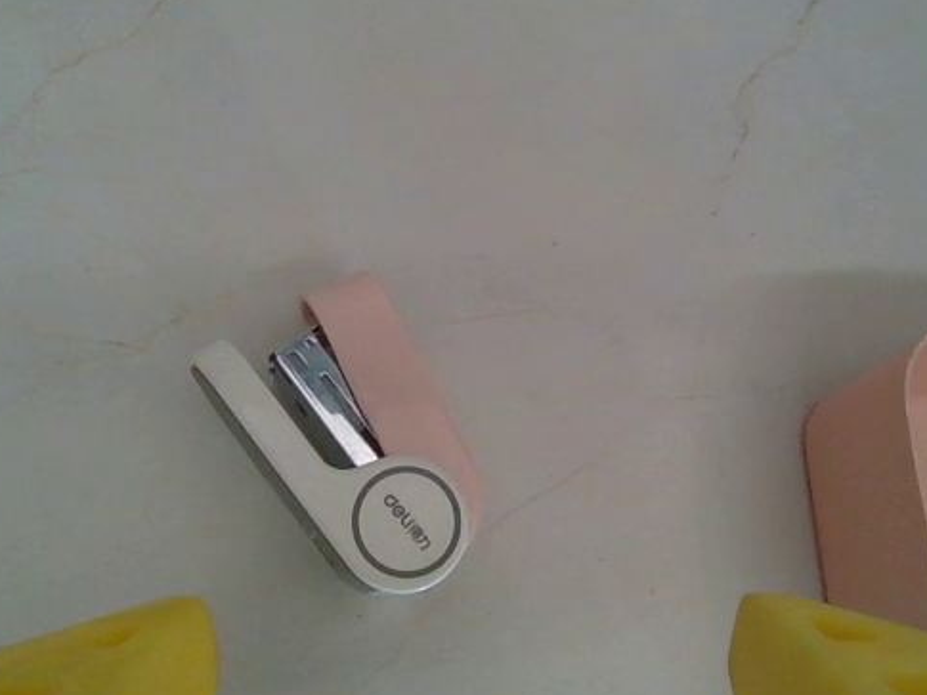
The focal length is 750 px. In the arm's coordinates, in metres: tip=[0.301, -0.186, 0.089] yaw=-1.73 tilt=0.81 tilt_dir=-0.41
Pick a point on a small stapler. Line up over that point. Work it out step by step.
Small stapler: at (348, 430)
Spot straight below the gripper: (388, 624)
Gap right in the picture ≈ -0.012 m
Gap up in the picture ≈ 0.037 m
Picture right, in the arm's axes = (cos(yaw), sin(yaw)) = (cos(-1.73), sin(-1.73)) = (-0.159, -0.987)
Picture up, in the arm's axes = (-sin(yaw), cos(yaw)) = (0.987, -0.159)
Move = gap right * picture right + gap up * picture up = -0.012 * (-0.159, -0.987) + 0.037 * (0.987, -0.159) = (0.038, 0.006) m
New position = tip + move = (0.301, -0.186) + (0.038, 0.006) = (0.339, -0.180) m
Distance to move = sqrt(0.038^2 + 0.006^2) = 0.038 m
Lined up before the move (within 0.02 m)? 0.038 >= 0.02, so no
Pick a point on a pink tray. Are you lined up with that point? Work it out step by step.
Pink tray: at (912, 451)
Spot straight below the gripper: (388, 624)
Gap right in the picture ≈ 0.100 m
Gap up in the picture ≈ 0.032 m
Picture right, in the arm's axes = (cos(yaw), sin(yaw)) = (cos(-1.73), sin(-1.73)) = (-0.159, -0.987)
Picture up, in the arm's axes = (-sin(yaw), cos(yaw)) = (0.987, -0.159)
Move = gap right * picture right + gap up * picture up = 0.100 * (-0.159, -0.987) + 0.032 * (0.987, -0.159) = (0.016, -0.104) m
New position = tip + move = (0.301, -0.186) + (0.016, -0.104) = (0.317, -0.290) m
Distance to move = sqrt(0.016^2 + (-0.104)^2) = 0.105 m
Lined up (within 0.02 m)? 0.105 >= 0.02, so no
